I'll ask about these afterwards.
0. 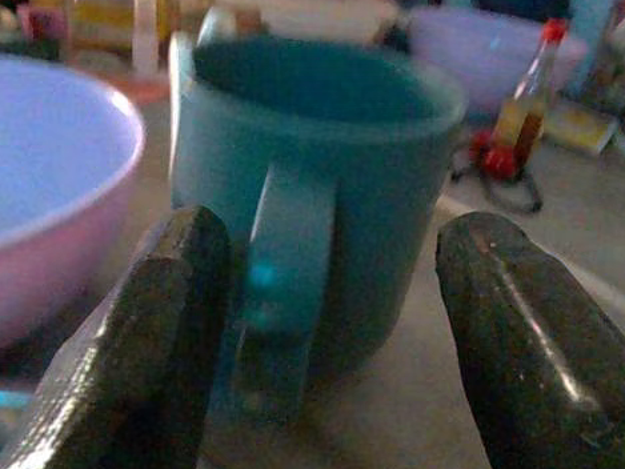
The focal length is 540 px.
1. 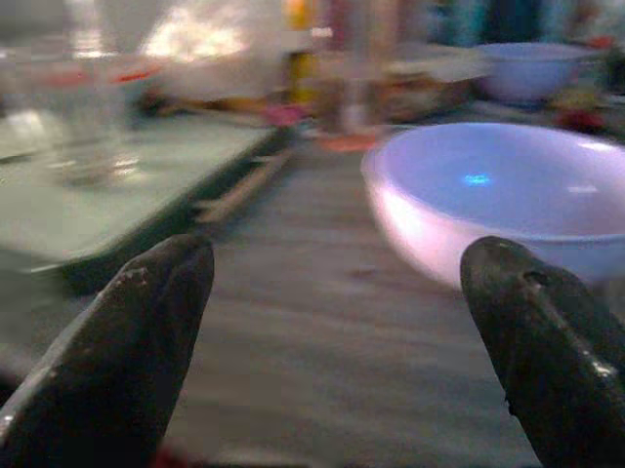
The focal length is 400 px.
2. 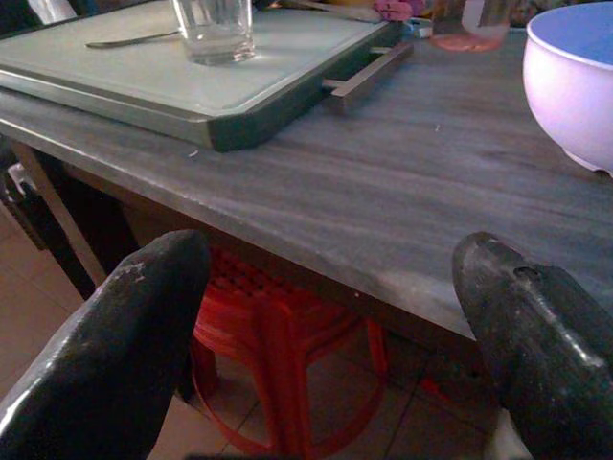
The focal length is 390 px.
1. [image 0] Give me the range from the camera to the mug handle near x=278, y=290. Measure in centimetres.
9.9 cm
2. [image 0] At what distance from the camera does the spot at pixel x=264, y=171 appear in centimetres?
12.2 cm
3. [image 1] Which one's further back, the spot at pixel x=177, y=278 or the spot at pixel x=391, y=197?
The spot at pixel x=391, y=197
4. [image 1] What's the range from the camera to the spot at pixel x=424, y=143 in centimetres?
25.4 cm
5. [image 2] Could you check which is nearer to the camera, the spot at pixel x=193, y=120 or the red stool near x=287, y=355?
The spot at pixel x=193, y=120
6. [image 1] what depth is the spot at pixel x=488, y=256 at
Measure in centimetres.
8.7 cm
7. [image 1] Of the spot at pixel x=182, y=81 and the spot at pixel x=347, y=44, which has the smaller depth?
The spot at pixel x=347, y=44
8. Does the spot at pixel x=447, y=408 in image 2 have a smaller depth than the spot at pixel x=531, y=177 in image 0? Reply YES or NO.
NO
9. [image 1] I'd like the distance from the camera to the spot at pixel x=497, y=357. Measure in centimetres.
8.0 cm
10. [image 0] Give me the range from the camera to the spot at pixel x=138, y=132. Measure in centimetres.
16.7 cm
